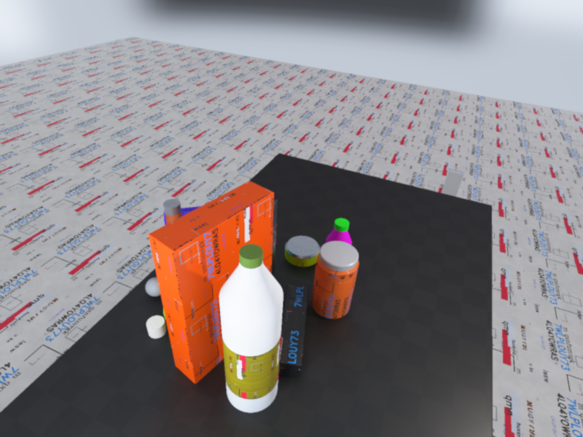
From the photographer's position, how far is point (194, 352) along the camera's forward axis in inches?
24.37

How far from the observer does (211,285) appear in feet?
1.909

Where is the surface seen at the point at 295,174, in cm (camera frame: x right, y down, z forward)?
(1.3, -14.8, 128.3)

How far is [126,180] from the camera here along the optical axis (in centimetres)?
251.5

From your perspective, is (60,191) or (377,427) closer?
(377,427)

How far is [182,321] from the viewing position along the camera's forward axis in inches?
22.51

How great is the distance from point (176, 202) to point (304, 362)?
380mm

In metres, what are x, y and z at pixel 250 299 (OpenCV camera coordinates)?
(-0.053, 0.104, 0.490)

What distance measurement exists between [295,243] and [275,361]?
385 mm

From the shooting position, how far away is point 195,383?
0.662 meters

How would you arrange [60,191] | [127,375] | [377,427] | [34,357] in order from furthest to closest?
[60,191] → [34,357] → [127,375] → [377,427]

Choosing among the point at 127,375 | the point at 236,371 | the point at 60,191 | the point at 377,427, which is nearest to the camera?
the point at 236,371

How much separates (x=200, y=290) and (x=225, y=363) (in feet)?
0.399

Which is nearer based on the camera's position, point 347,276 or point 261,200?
point 261,200

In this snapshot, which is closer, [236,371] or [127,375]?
[236,371]

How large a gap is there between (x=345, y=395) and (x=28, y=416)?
513mm

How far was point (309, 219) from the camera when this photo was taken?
1078 millimetres

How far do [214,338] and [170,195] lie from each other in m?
1.888

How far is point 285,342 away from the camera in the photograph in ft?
2.294

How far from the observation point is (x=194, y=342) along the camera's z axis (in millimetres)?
609

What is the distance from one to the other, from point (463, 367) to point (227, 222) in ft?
1.724

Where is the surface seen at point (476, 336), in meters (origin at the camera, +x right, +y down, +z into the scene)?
(0.376, 0.241, 0.779)

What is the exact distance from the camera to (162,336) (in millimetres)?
738
